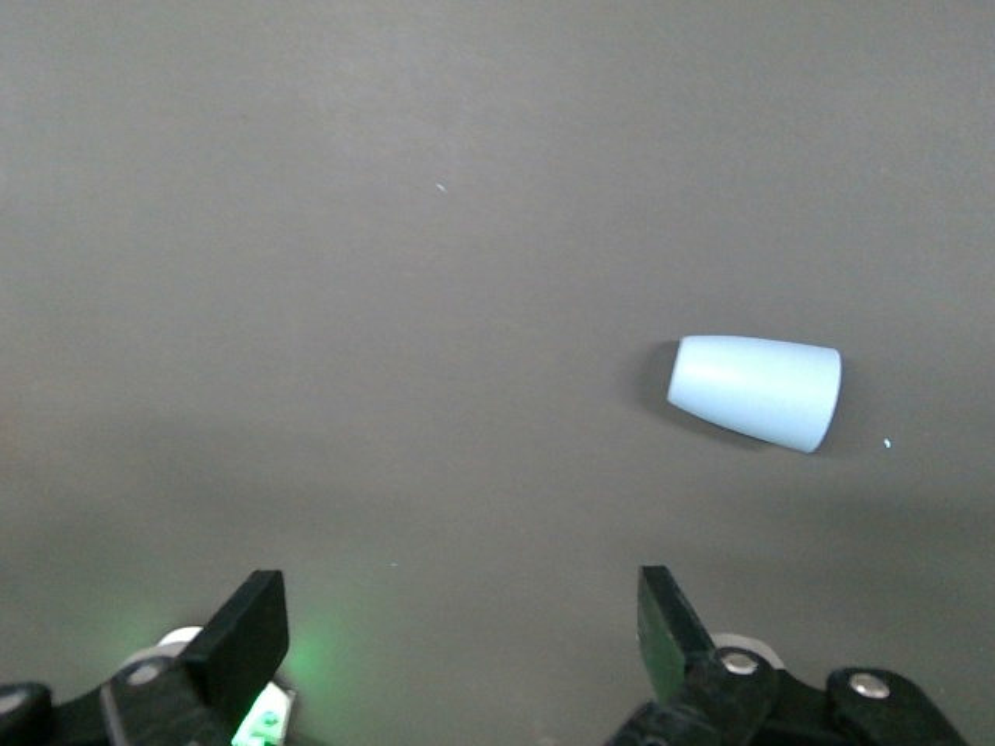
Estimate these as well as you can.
How far ahead of the fingertips, along the gripper's axis, is the cup? I need it in meters. Reply in plain English.
0.258 m or so.
Give me the in-plane correction for aiming the gripper at the cup. I need it in meters. Reply in plain English.
It needs 0.195 m right and 0.033 m up.
